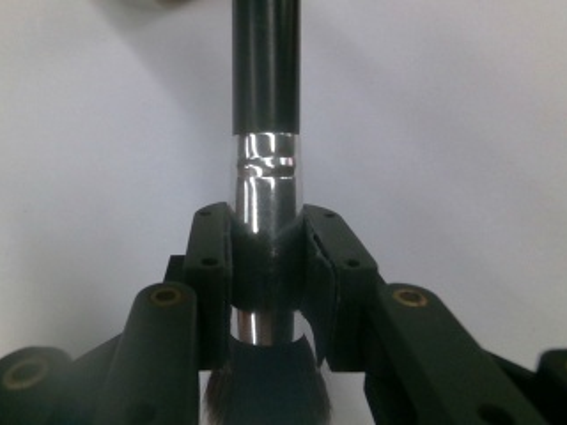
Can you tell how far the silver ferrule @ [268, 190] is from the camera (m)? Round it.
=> 0.08 metres
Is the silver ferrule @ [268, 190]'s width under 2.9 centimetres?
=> yes
